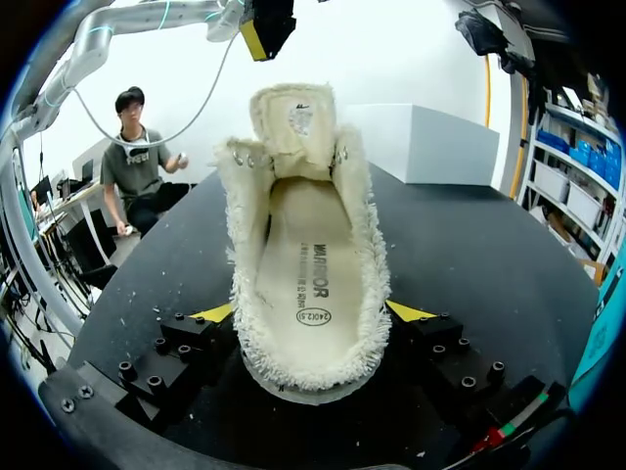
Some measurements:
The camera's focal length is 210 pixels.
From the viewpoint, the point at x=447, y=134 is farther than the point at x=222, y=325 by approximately 8.4 inches.
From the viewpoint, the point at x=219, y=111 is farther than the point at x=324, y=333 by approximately 45.8 inches.
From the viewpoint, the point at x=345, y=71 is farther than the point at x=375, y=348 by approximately 43.7 inches.
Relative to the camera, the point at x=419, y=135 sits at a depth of 11.5 inches.
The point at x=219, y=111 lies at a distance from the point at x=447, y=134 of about 61.2 inches.
